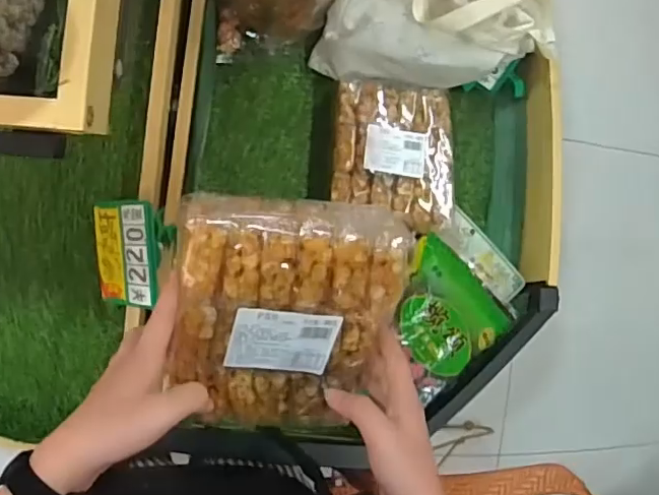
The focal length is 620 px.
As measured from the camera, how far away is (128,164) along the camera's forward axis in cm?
69.8

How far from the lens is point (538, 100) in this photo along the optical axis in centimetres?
86.3

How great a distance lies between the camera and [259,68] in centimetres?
82.9

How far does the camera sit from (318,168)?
833mm

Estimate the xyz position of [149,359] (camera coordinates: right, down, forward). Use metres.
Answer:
(-0.114, 0.074, 0.388)

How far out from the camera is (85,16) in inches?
11.30

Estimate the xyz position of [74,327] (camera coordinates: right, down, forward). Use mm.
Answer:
(-302, 101, 700)

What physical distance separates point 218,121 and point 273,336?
0.437m

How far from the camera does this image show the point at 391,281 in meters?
0.454

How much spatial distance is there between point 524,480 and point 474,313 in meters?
0.261

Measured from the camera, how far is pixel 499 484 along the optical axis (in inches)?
31.75

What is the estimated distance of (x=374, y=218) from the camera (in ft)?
1.503

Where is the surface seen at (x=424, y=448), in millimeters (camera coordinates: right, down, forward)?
(70, 137, 413)

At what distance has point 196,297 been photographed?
435mm
